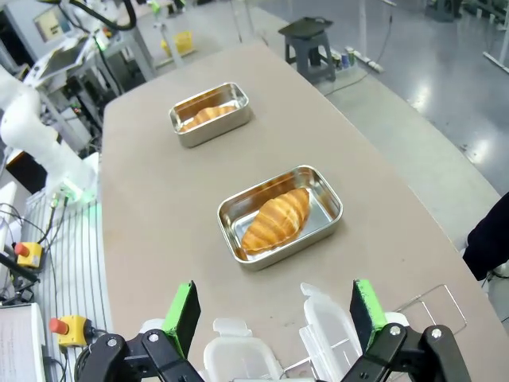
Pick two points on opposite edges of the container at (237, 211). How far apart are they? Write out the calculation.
True span ≈ 12.9 cm
Opposite edges: (264, 181), (297, 251)
Span in pixels = √((297 − 264)² + (251 − 181)²) = 77 px
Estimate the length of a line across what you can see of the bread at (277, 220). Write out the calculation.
True span ≈ 12.1 cm
Opposite edges: (242, 237), (308, 207)
Span in pixels = √((308 − 242)² + (237 − 207)²) = 72 px
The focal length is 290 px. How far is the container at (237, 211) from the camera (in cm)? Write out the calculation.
Depth = focal length × true span ÷ span in pixels = 290 × 12.9 ÷ 77 = 48.6 cm
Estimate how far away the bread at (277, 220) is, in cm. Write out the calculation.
Depth = focal length × true span ÷ span in pixels = 290 × 12.1 ÷ 72 = 48.7 cm
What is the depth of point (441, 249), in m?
0.398
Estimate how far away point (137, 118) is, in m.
0.796
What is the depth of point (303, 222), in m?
0.477
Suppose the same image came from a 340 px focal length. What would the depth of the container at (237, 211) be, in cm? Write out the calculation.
Depth = focal length × true span ÷ span in pixels = 340 × 12.9 ÷ 77 = 57.0 cm
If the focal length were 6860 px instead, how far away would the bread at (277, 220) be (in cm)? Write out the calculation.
Depth = focal length × true span ÷ span in pixels = 6860 × 12.1 ÷ 72 = 1152.9 cm
